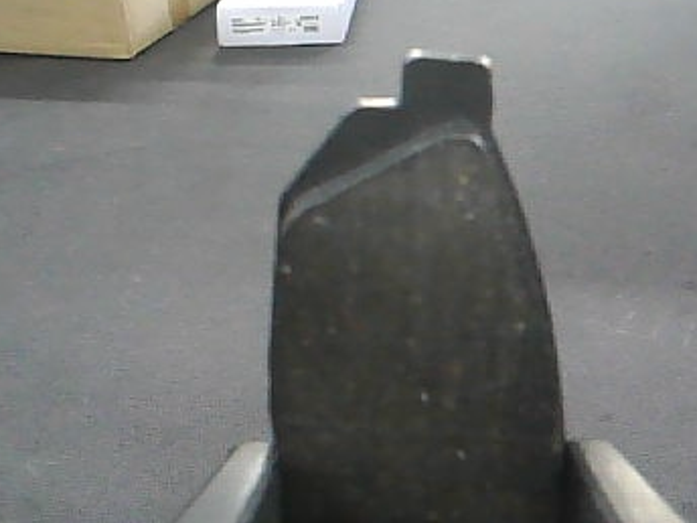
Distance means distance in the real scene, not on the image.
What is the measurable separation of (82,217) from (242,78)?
30.4cm

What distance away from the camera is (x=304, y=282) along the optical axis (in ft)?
0.395

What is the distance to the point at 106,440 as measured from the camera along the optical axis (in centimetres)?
56.0

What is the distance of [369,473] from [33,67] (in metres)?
1.071

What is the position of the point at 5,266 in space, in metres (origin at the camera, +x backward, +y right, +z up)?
(-0.736, -0.243, -0.004)

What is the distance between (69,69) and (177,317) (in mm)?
527

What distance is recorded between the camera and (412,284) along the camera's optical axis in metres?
0.119

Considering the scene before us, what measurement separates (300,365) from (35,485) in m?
0.454

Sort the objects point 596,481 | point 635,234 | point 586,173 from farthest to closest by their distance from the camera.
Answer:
point 586,173
point 635,234
point 596,481

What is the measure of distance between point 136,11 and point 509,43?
0.402 metres

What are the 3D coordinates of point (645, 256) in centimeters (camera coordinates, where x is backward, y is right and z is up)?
(-68.2, 20.6, 0.3)

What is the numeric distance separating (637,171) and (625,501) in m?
0.731

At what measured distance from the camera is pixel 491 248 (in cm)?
11.7

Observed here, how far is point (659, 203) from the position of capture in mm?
745

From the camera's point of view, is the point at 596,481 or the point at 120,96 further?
the point at 120,96

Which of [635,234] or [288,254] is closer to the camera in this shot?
[288,254]

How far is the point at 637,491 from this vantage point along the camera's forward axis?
0.099 m

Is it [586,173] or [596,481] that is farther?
[586,173]

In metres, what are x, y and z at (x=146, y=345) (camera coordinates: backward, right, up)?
(-0.637, -0.125, -0.053)

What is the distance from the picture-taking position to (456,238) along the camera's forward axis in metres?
0.117

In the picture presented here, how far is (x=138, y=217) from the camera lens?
786 millimetres

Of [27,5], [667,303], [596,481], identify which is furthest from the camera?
[27,5]

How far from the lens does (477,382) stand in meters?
0.118
